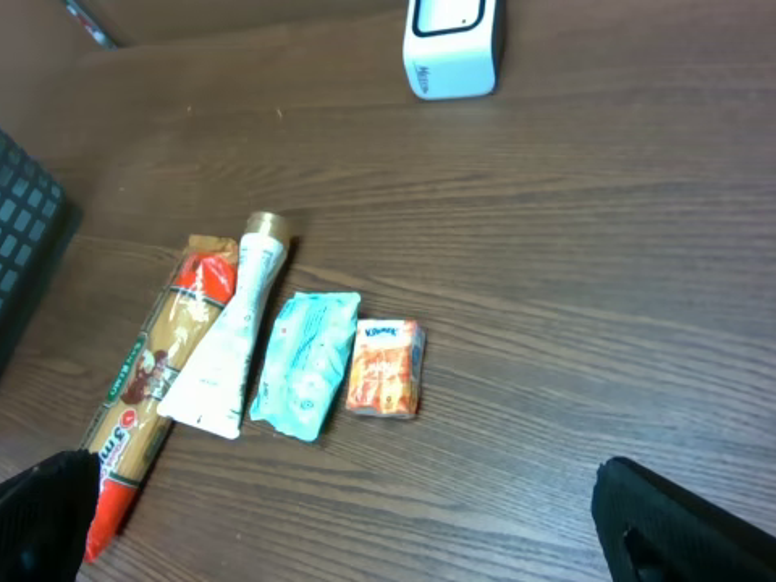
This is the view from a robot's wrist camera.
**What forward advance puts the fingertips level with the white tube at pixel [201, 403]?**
About 30.9 cm

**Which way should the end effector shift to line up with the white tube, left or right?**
Left

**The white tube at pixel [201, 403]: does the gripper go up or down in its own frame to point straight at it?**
Down

